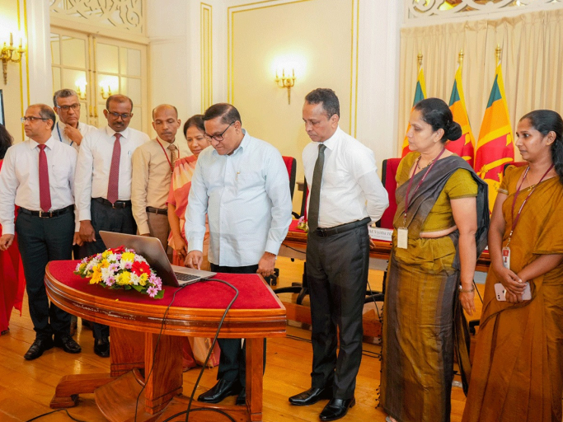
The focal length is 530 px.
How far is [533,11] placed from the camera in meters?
5.11

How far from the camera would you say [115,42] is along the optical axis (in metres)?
6.50

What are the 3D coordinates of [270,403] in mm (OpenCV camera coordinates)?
(-54, 975, 2662)

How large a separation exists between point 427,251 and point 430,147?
0.44 meters

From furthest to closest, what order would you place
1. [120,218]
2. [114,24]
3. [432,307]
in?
[114,24] > [120,218] > [432,307]

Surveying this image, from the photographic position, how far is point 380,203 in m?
2.52

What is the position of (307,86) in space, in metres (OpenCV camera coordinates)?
(0.32, -1.55, 6.50)

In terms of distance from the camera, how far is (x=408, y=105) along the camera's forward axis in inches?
230

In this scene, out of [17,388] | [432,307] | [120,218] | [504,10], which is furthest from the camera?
[504,10]

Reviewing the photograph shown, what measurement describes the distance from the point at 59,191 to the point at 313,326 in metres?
1.80

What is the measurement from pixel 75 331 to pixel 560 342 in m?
3.02

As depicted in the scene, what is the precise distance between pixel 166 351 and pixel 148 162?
1.45 meters

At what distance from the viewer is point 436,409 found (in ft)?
7.40

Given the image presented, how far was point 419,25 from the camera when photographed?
571 cm

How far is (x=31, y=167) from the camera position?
323 cm

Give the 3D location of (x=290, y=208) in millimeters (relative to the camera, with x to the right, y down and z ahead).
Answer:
(43, -14, 2482)

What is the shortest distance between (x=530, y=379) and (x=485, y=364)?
187 mm

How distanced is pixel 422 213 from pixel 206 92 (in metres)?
5.20

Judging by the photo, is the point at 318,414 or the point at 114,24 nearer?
the point at 318,414

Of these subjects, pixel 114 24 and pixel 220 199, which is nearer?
pixel 220 199

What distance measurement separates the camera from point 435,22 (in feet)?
18.4

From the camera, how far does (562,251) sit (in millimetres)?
2075
